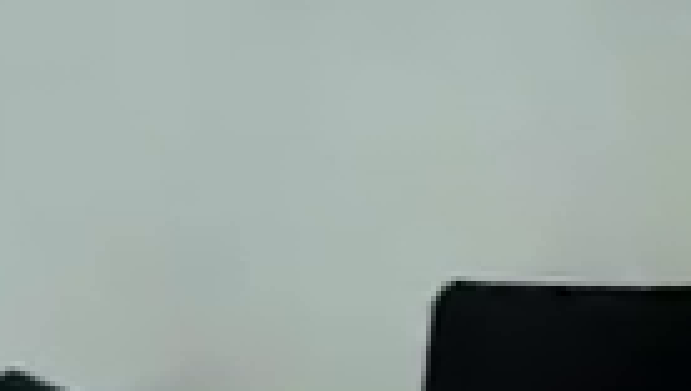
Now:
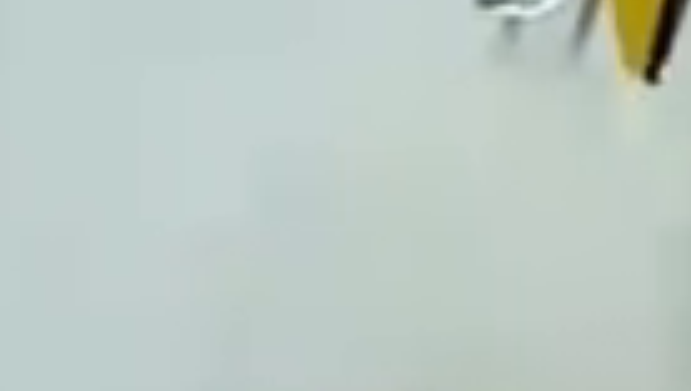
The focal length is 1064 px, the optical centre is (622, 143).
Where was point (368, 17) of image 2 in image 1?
out of view
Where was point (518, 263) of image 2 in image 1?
[340, 167]
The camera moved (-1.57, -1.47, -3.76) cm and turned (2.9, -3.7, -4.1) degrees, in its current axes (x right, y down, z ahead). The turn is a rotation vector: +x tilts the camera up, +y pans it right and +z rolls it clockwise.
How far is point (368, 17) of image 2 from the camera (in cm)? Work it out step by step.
Same point in image 1: out of view, so can't triangulate
Depth ≈ 26.0 cm
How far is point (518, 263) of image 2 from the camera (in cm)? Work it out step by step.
Same point in image 1: (340, 167)
Lens distortion: too large to triangulate
Depth ≈ 21.9 cm
